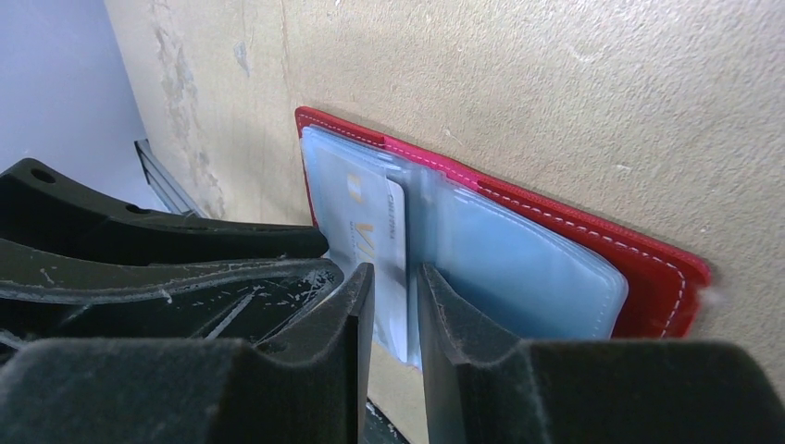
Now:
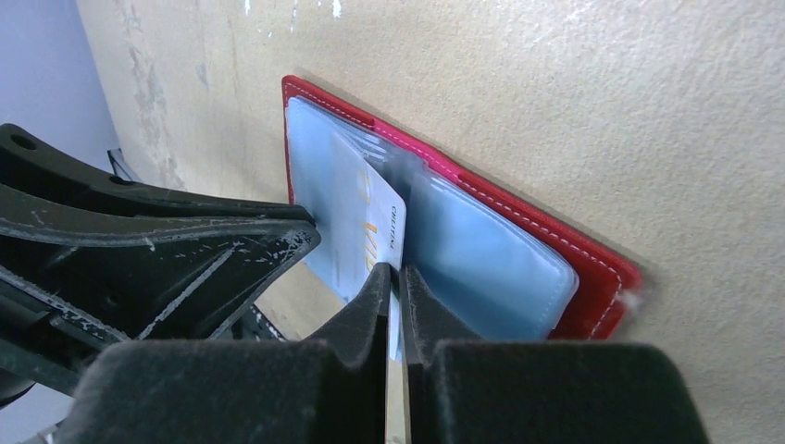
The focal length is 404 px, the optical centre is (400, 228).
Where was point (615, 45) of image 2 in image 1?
out of view
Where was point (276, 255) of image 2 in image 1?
moved
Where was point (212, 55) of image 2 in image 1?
[254, 32]
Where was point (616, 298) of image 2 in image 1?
moved
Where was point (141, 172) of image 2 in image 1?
[170, 166]
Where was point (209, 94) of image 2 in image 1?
[250, 81]
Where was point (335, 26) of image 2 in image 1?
out of view
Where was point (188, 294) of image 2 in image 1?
hidden
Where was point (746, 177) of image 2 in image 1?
out of view
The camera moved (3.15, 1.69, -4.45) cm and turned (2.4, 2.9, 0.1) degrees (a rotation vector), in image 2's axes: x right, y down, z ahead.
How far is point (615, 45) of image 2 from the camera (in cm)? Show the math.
In image 1: out of view, so can't triangulate
Depth ~ 8.9 cm
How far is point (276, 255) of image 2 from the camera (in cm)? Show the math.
In image 1: it moved, so can't triangulate
Depth ~ 17.4 cm
